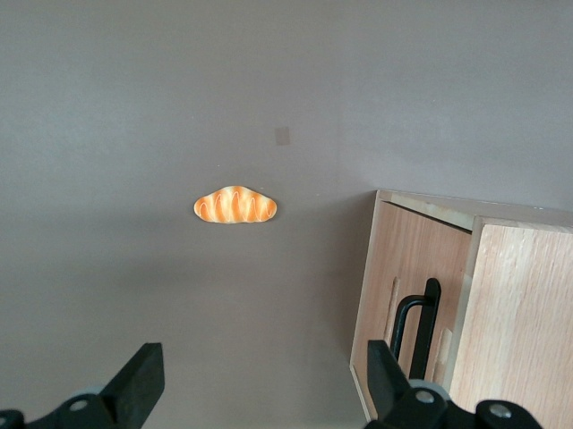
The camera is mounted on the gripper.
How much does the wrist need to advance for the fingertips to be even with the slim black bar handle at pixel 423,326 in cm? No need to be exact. 19 cm.
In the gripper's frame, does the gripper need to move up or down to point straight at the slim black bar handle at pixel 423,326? Down.
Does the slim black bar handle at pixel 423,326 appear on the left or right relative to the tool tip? Right.
